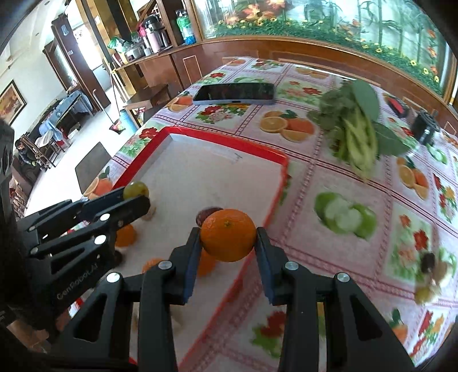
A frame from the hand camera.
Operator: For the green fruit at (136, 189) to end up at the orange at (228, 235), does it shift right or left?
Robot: right
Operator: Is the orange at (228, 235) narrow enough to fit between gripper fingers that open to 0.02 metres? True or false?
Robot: false
